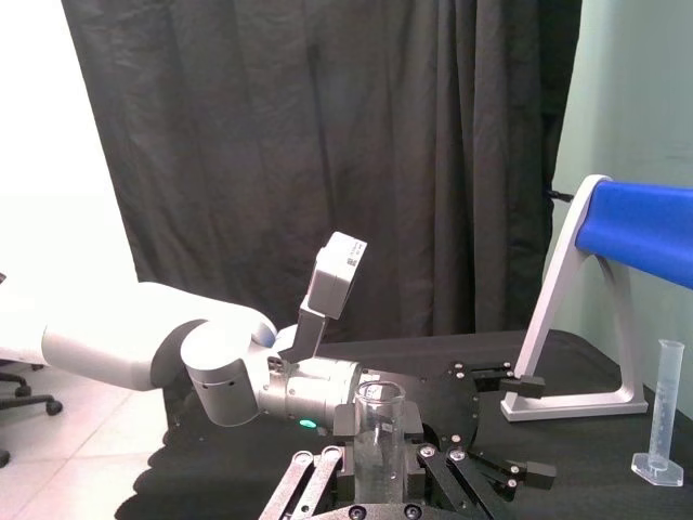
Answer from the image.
camera distance point x=70, y=402 minus point x=538, y=483 (metres):
1.705
camera distance point x=104, y=496 minus point x=575, y=117 (metres):
0.265
camera distance point x=574, y=85 minus point x=625, y=220 (metres):
0.751
point x=547, y=170 range from camera (metres):
0.994
